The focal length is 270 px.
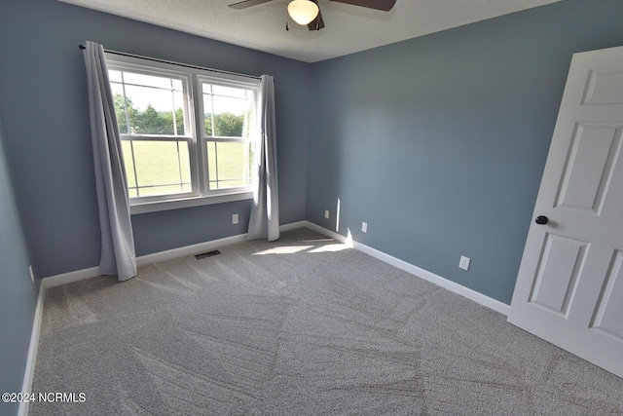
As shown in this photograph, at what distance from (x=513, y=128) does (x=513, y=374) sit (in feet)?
5.83

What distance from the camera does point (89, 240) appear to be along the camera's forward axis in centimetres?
259

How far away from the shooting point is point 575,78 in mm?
1761

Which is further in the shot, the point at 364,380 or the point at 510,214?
the point at 510,214

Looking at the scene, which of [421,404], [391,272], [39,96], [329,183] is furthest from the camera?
[329,183]

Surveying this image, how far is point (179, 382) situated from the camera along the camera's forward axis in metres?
1.61

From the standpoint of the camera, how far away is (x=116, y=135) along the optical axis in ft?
7.96

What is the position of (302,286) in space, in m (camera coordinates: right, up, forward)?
(-0.09, -0.78, 2.68)

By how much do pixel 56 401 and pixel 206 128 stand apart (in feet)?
8.40

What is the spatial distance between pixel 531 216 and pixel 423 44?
1824 millimetres

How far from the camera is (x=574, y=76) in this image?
1.76 m

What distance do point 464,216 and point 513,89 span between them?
1096 millimetres

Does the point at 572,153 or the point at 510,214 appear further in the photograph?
the point at 510,214

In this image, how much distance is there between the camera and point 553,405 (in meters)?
1.55

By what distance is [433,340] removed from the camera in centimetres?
203

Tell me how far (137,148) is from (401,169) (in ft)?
9.01

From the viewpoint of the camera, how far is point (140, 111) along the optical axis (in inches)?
105

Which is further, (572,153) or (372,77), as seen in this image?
(372,77)

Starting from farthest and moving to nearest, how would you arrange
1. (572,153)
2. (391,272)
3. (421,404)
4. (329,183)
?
(329,183), (391,272), (572,153), (421,404)

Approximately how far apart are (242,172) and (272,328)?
6.94ft

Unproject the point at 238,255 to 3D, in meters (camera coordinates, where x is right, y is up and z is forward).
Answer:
(-0.89, -0.58, 3.27)

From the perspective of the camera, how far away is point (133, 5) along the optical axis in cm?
217

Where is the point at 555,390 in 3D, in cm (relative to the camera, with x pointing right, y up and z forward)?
(149, -111, 165)
